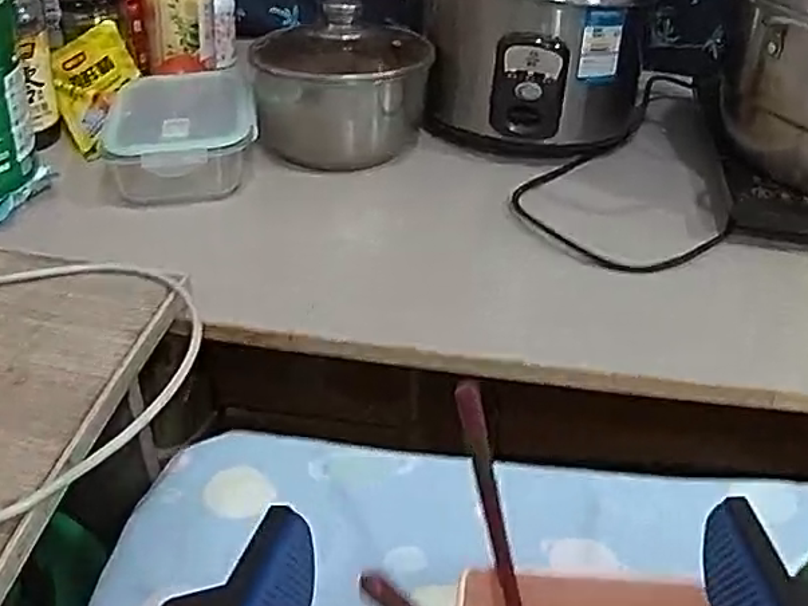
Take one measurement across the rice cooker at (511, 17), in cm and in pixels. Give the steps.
Real size ≈ 23.0 cm
Edges: (425, 12), (649, 27)
Size in pixels = √((649 − 425)² + (27 − 12)²) = 225 px
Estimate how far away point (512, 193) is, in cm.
79.4
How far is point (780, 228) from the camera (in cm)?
75.9
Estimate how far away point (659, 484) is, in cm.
54.7
